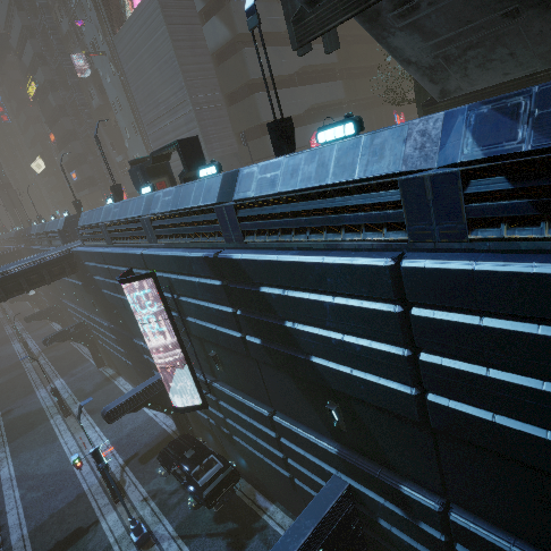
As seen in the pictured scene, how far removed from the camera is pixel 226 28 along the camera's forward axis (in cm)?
2541

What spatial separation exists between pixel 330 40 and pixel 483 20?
418 cm

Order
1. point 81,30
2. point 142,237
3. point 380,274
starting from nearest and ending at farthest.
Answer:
point 380,274 → point 142,237 → point 81,30

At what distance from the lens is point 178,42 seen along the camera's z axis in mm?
25962

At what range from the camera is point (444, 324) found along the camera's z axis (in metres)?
6.14

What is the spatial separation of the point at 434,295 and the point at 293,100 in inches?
1040

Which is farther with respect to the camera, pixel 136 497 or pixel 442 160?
pixel 136 497

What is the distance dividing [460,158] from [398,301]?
276 cm

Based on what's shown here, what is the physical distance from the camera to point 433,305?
20.4 feet

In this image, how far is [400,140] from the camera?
624 cm

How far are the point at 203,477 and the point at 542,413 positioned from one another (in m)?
14.8

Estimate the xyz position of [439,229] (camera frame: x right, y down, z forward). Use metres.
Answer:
(2.70, -0.77, 5.96)

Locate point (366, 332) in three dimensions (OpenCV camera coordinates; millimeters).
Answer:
(1892, 1174, 7578)

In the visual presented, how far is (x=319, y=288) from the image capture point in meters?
8.08

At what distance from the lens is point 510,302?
5.20 m

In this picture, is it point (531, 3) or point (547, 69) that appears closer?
point (531, 3)

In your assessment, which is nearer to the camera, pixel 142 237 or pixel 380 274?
pixel 380 274

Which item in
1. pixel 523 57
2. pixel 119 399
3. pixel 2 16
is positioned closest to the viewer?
pixel 523 57

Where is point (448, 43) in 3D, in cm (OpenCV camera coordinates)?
(525, -705, 1073)

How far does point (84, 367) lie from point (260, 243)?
33287 mm

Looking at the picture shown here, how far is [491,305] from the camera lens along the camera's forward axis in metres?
5.42

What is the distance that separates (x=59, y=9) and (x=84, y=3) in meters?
7.77

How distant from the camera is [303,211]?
8368mm
